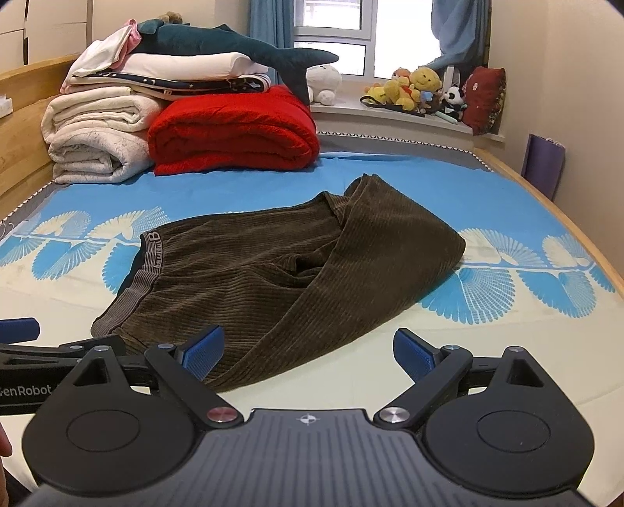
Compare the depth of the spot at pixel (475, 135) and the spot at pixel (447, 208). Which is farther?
The spot at pixel (475, 135)

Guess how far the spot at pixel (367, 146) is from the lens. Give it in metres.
Roughly 1.194 meters

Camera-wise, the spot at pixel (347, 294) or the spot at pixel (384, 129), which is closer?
The spot at pixel (347, 294)

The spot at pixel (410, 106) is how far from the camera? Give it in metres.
Roughly 1.323 meters

